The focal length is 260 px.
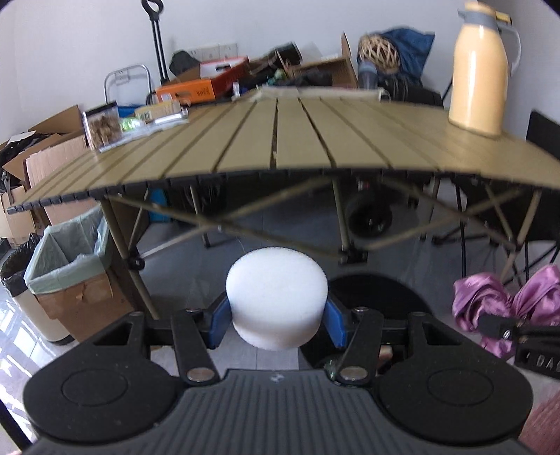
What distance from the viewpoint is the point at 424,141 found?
0.326 m

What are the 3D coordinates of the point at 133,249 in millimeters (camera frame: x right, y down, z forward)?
(-283, 30, 454)

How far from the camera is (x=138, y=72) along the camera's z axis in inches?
40.92

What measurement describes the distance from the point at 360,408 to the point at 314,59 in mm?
1236

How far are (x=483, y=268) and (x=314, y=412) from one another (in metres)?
1.049

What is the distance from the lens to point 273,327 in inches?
4.78

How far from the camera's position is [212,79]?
2.212ft

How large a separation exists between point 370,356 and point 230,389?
0.040 metres

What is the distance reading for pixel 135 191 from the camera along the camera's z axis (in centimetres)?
25.8

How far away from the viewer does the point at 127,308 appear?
50.3cm

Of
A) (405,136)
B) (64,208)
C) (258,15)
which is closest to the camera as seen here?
(405,136)

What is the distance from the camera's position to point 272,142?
321 mm

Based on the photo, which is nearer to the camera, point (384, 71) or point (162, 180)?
point (162, 180)

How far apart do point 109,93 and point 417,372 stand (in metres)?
1.640

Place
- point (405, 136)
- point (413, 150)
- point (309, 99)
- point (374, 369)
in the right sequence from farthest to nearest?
point (309, 99) → point (405, 136) → point (413, 150) → point (374, 369)

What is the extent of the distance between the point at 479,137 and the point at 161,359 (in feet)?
3.022

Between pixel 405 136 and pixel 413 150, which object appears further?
pixel 405 136

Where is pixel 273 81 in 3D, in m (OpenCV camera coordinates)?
(-0.018, -0.518, 0.780)

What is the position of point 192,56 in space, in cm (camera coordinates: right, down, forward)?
(-43.0, -88.3, 102.9)

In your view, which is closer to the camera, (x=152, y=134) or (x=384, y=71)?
(x=152, y=134)

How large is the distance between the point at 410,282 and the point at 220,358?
2.003ft

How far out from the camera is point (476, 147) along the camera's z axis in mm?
328

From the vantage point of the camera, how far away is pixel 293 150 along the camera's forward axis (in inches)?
11.46
